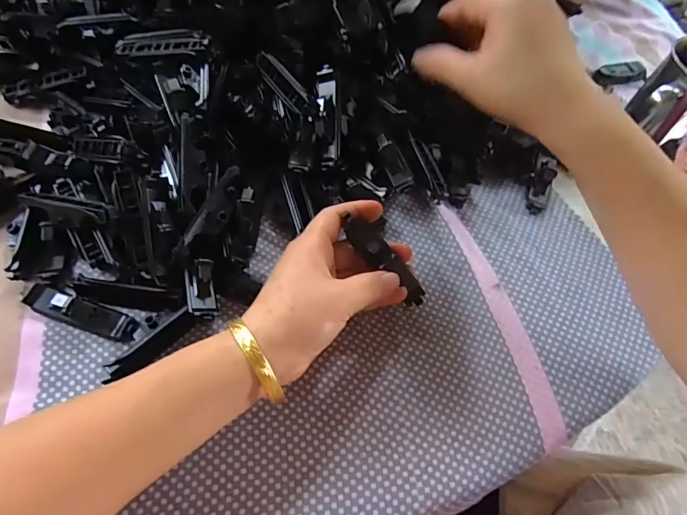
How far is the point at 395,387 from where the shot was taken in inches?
11.00

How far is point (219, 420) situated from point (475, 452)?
0.158m

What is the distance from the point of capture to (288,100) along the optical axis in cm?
33.1

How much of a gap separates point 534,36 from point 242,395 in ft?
0.840

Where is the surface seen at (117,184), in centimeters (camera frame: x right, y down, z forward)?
(-16.2, -5.3, 29.5)

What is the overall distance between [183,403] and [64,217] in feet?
0.566

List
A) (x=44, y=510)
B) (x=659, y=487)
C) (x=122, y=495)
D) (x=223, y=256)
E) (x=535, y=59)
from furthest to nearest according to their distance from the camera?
(x=659, y=487), (x=223, y=256), (x=535, y=59), (x=122, y=495), (x=44, y=510)

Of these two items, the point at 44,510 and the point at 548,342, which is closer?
the point at 44,510

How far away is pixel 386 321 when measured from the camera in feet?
0.996

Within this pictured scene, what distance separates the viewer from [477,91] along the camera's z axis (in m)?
0.261

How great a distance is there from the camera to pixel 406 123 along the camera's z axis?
36.5cm

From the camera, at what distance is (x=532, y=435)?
0.901ft

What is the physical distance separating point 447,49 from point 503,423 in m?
0.245

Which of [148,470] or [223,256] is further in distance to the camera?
[223,256]

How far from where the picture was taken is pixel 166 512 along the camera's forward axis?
0.756 feet

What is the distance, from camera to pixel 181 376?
21.0cm

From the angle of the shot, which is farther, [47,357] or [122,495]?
[47,357]

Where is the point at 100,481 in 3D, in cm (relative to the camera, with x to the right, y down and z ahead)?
(-11.4, 10.5, 19.4)

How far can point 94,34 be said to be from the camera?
358mm

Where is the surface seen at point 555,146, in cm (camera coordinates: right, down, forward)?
(12.3, -6.5, 24.9)

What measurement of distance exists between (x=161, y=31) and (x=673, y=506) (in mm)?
529

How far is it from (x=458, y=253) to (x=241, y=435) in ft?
0.677

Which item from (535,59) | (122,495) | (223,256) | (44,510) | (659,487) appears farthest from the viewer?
(659,487)
